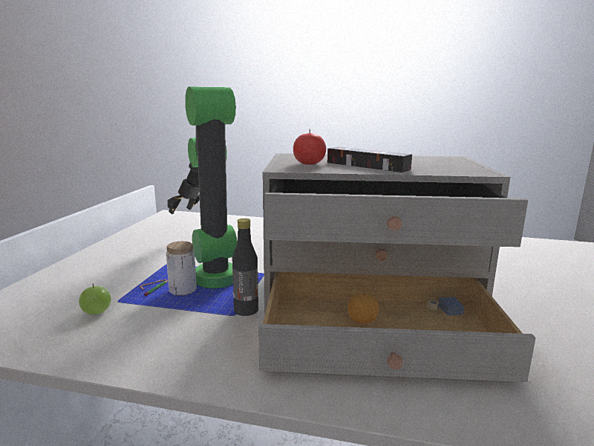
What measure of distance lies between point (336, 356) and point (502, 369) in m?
0.299

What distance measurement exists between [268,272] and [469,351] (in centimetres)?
46.4

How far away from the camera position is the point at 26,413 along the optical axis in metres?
1.338

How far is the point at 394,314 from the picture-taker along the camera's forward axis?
1.025 metres

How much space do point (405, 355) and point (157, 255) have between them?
3.013ft

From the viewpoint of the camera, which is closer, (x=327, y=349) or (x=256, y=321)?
(x=327, y=349)

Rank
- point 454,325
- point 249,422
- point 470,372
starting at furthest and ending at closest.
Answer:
1. point 454,325
2. point 470,372
3. point 249,422

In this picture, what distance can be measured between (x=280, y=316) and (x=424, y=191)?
48.4 cm

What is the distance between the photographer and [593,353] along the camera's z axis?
2.991 feet

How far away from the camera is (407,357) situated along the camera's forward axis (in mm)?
792

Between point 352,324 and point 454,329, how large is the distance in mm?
223

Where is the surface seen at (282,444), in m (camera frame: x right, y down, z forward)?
(-0.054, 0.831, 1.636)

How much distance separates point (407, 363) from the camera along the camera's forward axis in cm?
79.6

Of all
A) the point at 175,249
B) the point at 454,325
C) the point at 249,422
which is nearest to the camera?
the point at 249,422

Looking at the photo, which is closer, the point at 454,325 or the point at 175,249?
the point at 454,325

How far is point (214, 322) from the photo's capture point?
1.018 metres

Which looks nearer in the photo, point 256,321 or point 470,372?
point 470,372

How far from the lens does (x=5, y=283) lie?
1230mm

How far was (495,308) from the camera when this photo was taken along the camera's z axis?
91.7 cm

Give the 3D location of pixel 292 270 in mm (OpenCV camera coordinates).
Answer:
(-10, 112, 1024)

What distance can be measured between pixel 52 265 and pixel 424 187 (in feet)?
3.662

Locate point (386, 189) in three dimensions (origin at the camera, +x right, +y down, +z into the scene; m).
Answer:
(0.231, -0.087, 1.124)

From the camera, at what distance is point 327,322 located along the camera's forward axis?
0.986 metres
